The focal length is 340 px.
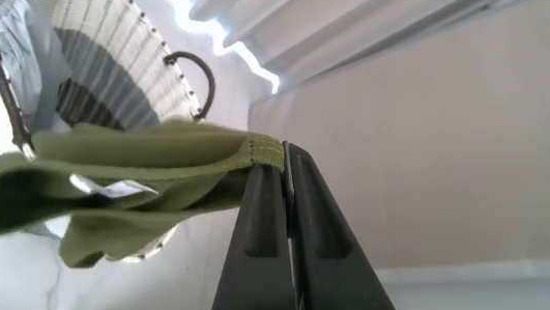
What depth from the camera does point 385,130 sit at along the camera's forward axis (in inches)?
45.30

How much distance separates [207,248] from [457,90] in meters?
0.95

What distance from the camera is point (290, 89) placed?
1495 mm

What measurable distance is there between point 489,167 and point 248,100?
991 millimetres

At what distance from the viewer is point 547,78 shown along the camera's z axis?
931 millimetres

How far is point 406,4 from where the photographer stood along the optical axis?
1309 mm

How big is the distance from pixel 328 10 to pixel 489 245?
987mm

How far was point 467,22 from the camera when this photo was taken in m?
1.11

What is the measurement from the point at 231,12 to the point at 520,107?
42.10 inches

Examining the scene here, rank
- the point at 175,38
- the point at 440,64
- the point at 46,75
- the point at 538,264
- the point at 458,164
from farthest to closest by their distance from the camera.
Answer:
the point at 175,38 > the point at 440,64 > the point at 458,164 > the point at 538,264 > the point at 46,75

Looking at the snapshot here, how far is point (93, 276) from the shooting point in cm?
84.3

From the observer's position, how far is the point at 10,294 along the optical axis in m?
0.70

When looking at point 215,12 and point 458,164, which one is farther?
point 215,12

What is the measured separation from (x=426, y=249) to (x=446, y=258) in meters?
0.05

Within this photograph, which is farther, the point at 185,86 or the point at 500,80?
the point at 500,80

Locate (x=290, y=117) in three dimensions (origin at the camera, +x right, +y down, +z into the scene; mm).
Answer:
(63, -155, 1411)

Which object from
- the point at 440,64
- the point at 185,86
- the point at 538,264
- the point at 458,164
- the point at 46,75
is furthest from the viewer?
the point at 440,64

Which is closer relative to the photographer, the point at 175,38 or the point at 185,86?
the point at 185,86

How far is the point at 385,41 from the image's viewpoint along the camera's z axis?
1.45m

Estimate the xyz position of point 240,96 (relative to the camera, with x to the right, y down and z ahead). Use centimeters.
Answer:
(-15.7, -26.5, 153.6)

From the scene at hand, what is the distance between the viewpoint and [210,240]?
1.17 m

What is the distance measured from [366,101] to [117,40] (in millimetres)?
862

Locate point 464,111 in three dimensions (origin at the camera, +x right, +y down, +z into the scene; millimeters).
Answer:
(558, -128, 1027)
